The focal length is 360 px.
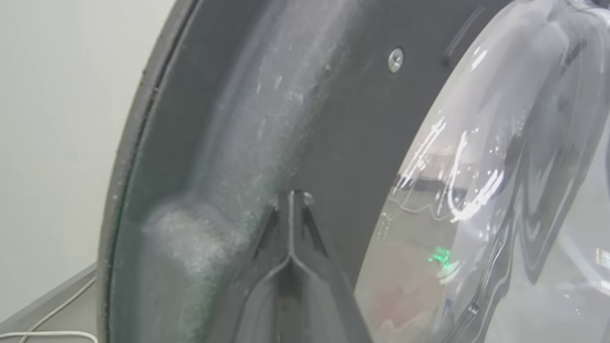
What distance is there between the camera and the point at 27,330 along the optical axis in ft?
2.477

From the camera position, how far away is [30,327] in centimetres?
76.2

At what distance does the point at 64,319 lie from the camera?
77.3 centimetres

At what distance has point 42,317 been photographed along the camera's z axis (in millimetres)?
780

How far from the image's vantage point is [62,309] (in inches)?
31.14
